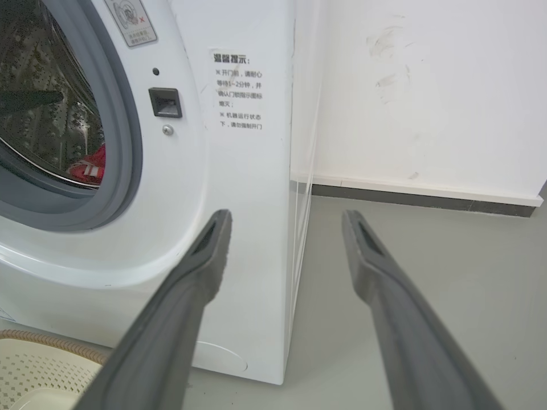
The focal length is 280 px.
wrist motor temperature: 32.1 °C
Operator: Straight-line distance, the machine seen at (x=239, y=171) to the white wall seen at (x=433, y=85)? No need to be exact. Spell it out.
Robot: Sixty-eight centimetres.
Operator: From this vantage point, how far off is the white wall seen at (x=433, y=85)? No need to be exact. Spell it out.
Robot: Sixty-eight centimetres.
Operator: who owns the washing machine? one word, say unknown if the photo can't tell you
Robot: Unknown
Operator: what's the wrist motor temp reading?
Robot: The wrist motor temperature reads 32.1 °C.
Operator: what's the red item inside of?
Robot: The red item is inside the washing machine drum.
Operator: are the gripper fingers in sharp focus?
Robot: No, they're a bit blurry
